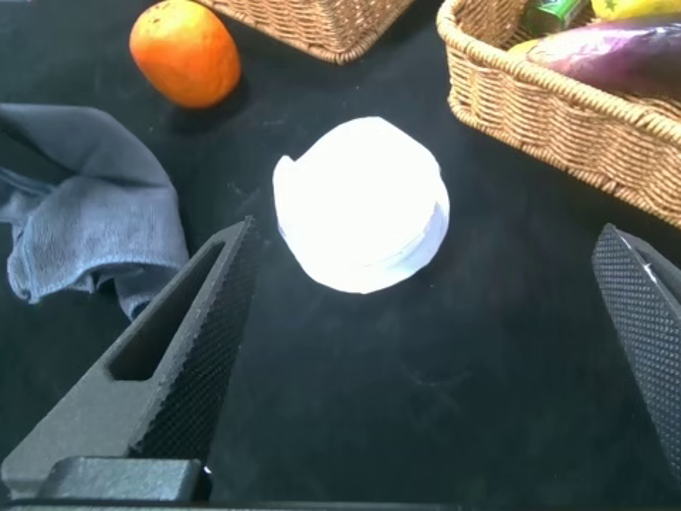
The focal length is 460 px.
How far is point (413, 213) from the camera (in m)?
0.26
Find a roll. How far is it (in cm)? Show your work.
Location: (362, 203)
Edges: (290, 248), (438, 164)
Size in pixels = √((438 - 290)² + (248 - 164)²) = 170 px
True size ≈ 9.9 cm
Distance from the camera = focal length × true size / size in pixels = 460 × 9.9 / 170 = 26.8 cm
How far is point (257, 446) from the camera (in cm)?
25.3
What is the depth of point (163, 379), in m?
0.08
